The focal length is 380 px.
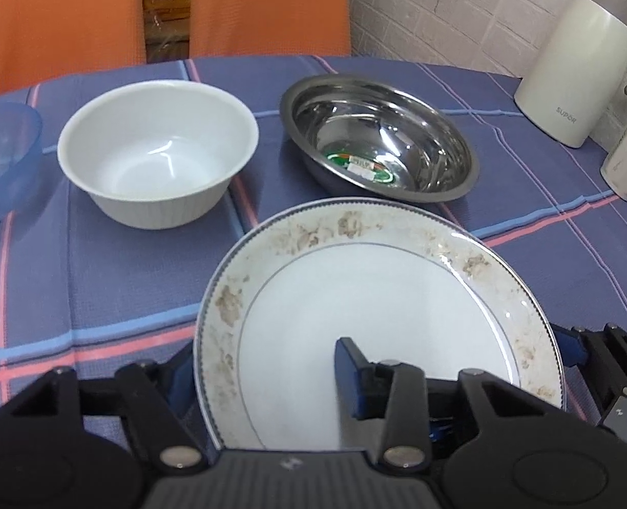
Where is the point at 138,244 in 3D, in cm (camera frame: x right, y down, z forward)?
(-9.7, -0.6, 19.5)

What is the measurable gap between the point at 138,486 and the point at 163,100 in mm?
231

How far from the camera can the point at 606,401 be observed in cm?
12.0

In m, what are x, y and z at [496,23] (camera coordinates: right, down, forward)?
(0.354, -0.438, 0.569)

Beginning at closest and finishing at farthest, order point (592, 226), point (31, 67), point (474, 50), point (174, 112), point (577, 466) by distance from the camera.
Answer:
point (577, 466) → point (174, 112) → point (592, 226) → point (31, 67) → point (474, 50)

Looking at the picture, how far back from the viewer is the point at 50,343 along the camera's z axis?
14.9 centimetres

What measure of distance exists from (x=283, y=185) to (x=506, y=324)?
161 millimetres

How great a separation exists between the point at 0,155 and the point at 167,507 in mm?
284

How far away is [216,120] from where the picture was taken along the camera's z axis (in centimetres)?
22.3

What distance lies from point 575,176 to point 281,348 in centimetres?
42.8

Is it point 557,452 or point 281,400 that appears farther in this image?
point 281,400

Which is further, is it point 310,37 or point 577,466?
point 310,37

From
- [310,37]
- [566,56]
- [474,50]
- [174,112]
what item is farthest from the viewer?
[310,37]

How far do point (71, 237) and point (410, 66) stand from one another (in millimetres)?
431

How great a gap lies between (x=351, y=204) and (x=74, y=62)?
66.2cm

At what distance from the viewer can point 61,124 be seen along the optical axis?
23.9 cm

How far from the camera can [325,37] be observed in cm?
76.8

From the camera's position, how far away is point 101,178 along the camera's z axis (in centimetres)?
20.2

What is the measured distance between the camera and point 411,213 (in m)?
0.19

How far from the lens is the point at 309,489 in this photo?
0.05m

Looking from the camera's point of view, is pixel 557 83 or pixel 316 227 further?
pixel 557 83

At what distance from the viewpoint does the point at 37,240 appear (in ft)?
0.59

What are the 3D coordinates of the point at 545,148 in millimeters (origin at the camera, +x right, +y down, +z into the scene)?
(293, -132, 402)
